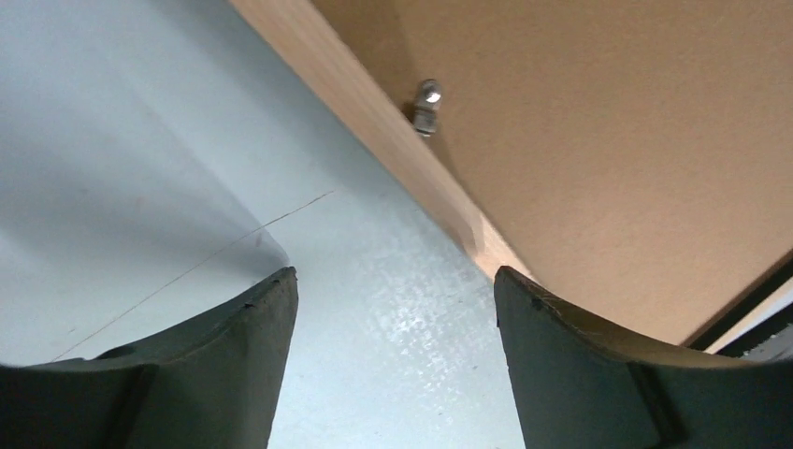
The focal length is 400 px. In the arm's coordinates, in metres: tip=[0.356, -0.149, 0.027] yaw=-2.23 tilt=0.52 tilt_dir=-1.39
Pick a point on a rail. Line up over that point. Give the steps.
Rail: at (374, 103)
Spot straight below the gripper: (380, 252)
Error right in the picture: about -0.003 m
Error up in the picture: about 0.061 m
Picture right, in the arm's axes = (cos(yaw), sin(yaw)) = (cos(-2.23), sin(-2.23)) = (-0.612, -0.790)
Picture up, in the arm's axes = (-sin(yaw), cos(yaw)) = (0.790, -0.612)
Move = error right * picture right + error up * picture up = -0.003 * (-0.612, -0.790) + 0.061 * (0.790, -0.612) = (0.050, -0.035) m
New position = tip + move = (0.356, -0.149) + (0.050, -0.035) = (0.406, -0.184) m
Length of the move = sqrt(0.050^2 + (-0.035)^2) = 0.061 m
Lined up before the move (within 0.02 m)? 0.061 >= 0.02, so no
